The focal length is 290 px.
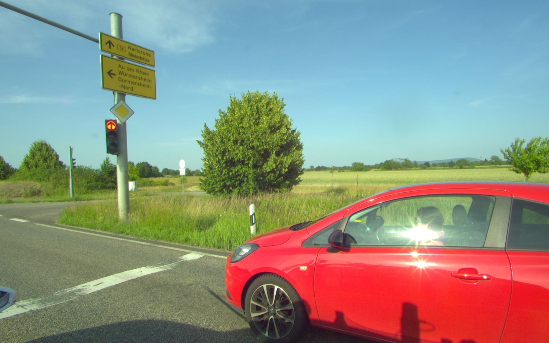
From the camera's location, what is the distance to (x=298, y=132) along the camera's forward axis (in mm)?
19258

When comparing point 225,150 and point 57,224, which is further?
point 225,150

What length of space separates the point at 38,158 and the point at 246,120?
35.5 m

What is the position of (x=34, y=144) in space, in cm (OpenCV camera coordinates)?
(-3176, -338, 3814)

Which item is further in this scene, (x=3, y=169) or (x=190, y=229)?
(x=3, y=169)

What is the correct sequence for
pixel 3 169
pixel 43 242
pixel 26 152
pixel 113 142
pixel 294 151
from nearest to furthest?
pixel 43 242 < pixel 113 142 < pixel 294 151 < pixel 26 152 < pixel 3 169

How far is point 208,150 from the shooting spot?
17.9 meters

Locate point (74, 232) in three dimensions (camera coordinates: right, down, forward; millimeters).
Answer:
(-5961, 1740, 8543)

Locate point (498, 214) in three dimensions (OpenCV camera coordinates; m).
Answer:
(1.56, 0.29, 2.01)

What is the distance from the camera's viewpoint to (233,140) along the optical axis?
17.6 meters

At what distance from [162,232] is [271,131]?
11.4 metres

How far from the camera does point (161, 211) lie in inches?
370

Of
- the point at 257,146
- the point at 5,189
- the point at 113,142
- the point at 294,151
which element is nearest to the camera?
the point at 113,142

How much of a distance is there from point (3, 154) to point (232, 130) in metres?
50.8

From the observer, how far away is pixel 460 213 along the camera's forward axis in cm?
225

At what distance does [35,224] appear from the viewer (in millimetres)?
9999

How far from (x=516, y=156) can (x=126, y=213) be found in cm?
2614

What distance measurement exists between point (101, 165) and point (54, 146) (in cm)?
1517

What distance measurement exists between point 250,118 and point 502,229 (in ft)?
51.3

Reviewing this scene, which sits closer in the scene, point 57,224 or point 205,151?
point 57,224

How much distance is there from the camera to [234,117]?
18277 mm

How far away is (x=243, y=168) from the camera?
708 inches

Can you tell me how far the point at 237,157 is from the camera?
17503 millimetres
